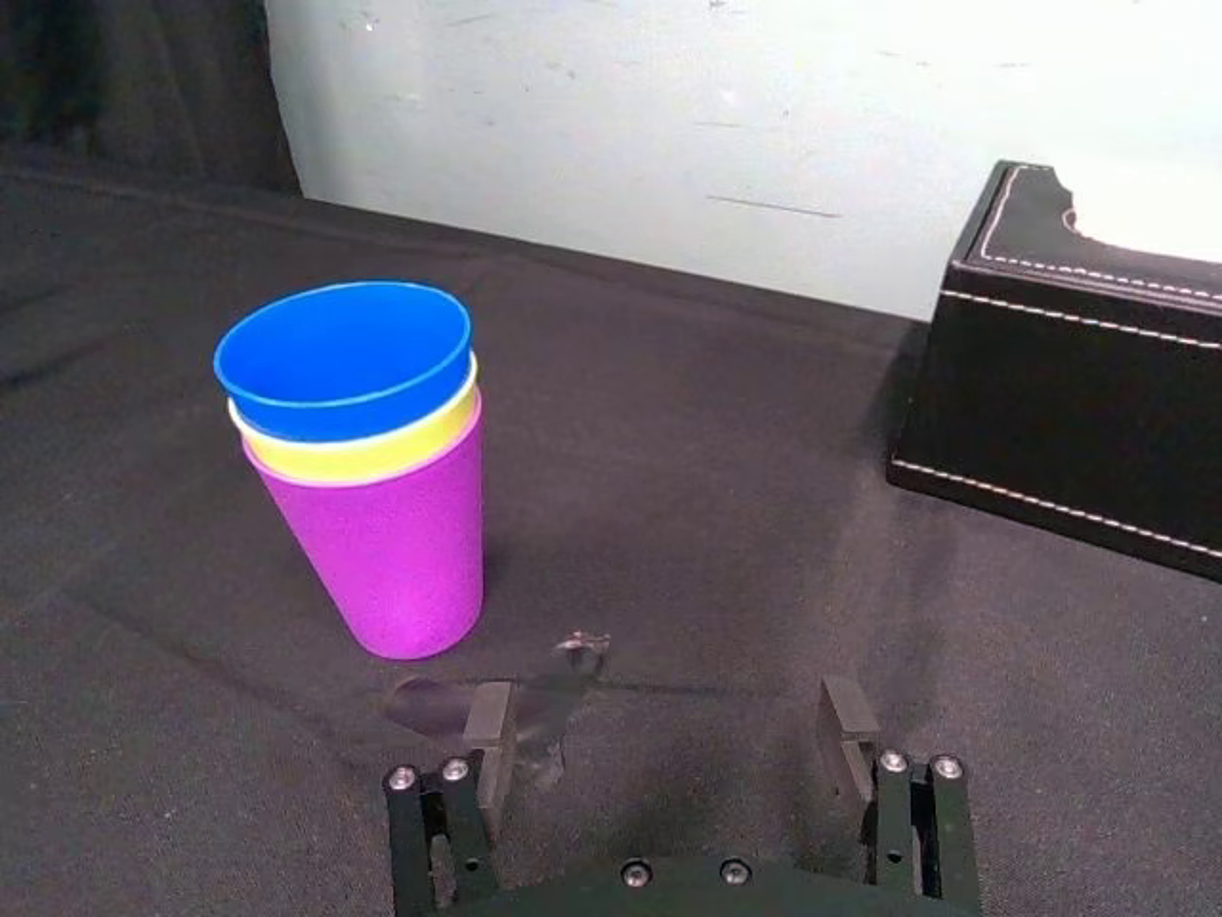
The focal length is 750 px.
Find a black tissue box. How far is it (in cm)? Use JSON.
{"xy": [1066, 405], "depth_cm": 25.3}
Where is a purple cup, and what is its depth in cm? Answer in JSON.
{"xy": [392, 545], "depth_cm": 19.8}
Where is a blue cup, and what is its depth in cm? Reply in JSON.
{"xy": [346, 362], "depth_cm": 21.4}
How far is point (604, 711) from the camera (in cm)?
22.4
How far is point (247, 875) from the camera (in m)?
0.19
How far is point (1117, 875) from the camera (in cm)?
18.7
